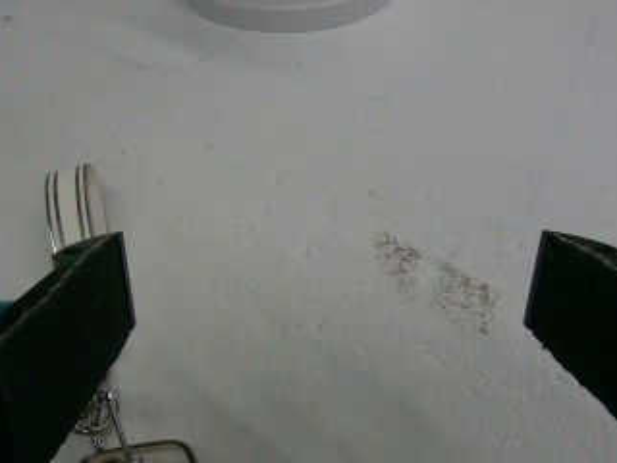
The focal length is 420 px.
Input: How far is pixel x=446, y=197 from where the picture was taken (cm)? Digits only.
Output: 19.1
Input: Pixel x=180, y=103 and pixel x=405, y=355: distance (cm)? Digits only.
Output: 17.8
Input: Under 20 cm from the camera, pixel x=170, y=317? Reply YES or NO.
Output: YES.
